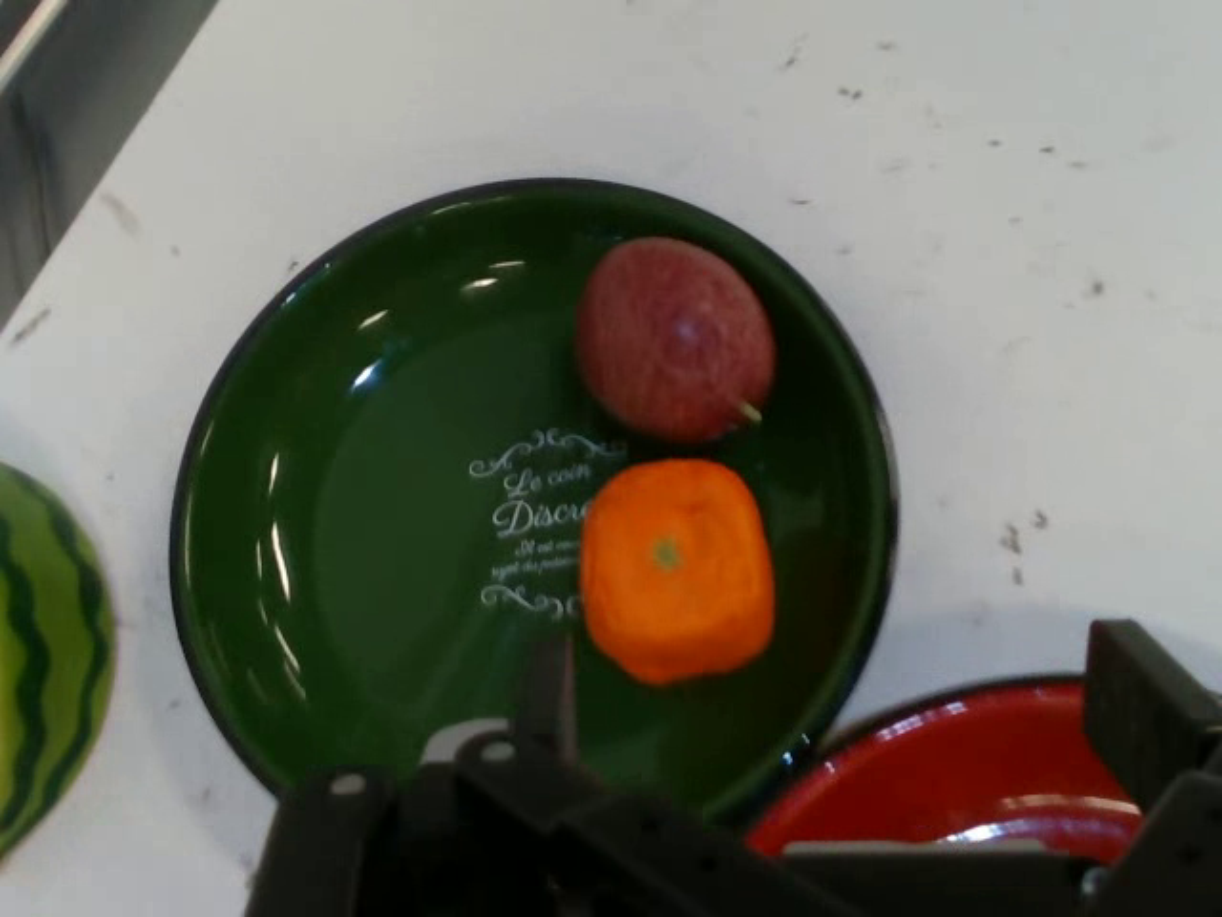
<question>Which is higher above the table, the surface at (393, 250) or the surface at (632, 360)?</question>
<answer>the surface at (632, 360)</answer>
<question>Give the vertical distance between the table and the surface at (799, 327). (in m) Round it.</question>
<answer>approx. 0.03 m</answer>
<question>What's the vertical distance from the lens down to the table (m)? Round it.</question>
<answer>approx. 0.36 m</answer>
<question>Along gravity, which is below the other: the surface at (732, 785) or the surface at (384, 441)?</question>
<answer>the surface at (384, 441)</answer>
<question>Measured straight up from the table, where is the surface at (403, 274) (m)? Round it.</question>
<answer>approx. 0.02 m</answer>
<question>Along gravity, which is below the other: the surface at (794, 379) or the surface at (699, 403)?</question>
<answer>the surface at (794, 379)</answer>
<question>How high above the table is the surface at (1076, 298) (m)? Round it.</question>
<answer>approx. 0.00 m</answer>
